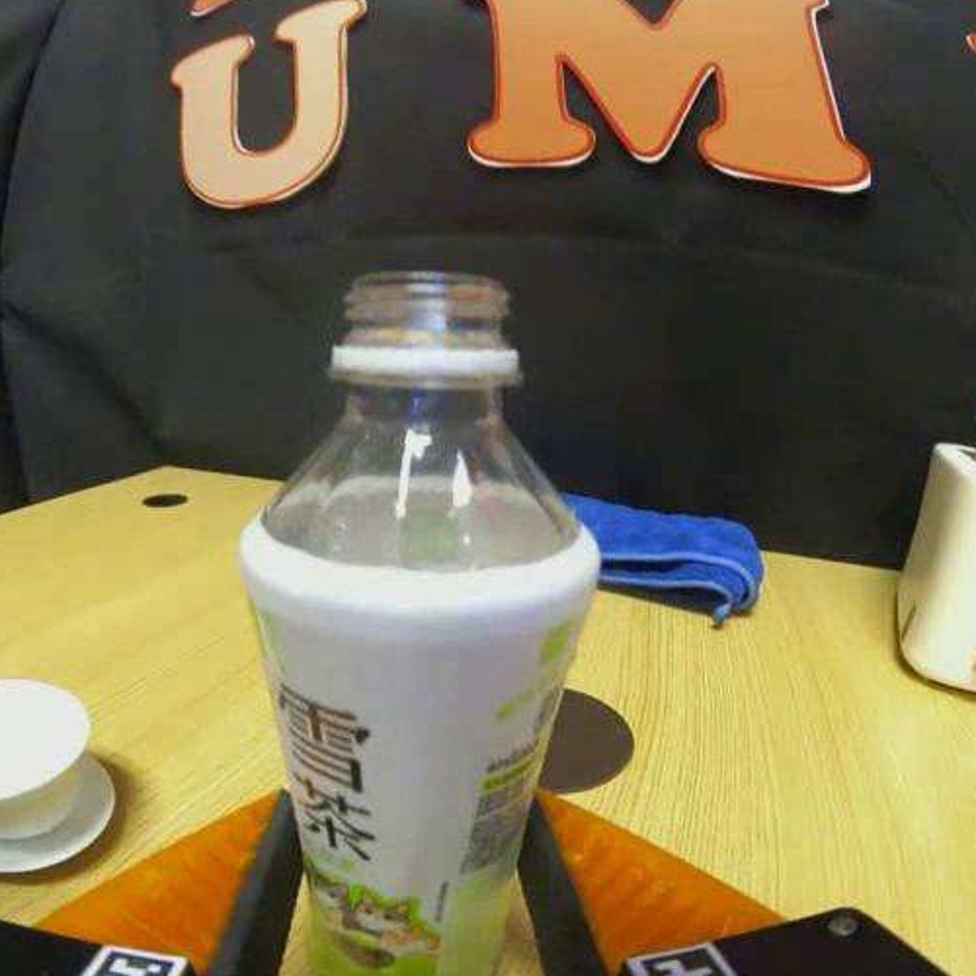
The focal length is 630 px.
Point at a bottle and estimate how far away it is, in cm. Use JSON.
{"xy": [418, 547], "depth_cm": 8.1}
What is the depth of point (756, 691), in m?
0.310
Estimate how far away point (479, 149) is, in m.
0.461
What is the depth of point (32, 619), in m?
0.394
